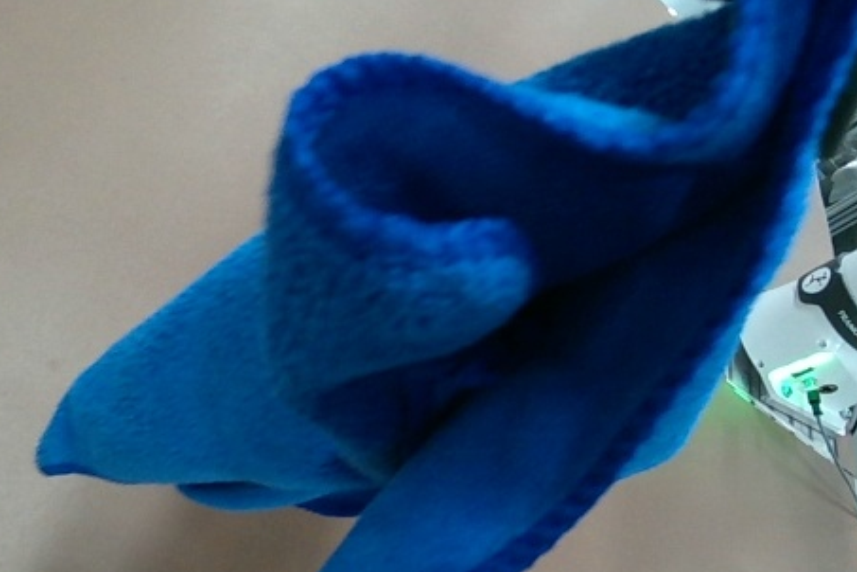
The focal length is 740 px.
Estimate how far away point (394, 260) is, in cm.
8.4
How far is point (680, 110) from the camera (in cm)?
8.7
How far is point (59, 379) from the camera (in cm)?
45.9
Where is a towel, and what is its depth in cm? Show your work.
Location: (521, 283)
Endpoints: (345, 59), (698, 417)
Span in the image = sqrt((698 - 345)^2 + (417 - 59)^2) = 503 px
Real span: about 6.4 cm
Depth = focal length * real span / span in the image = 740 * 6.4 / 503 = 9.4 cm
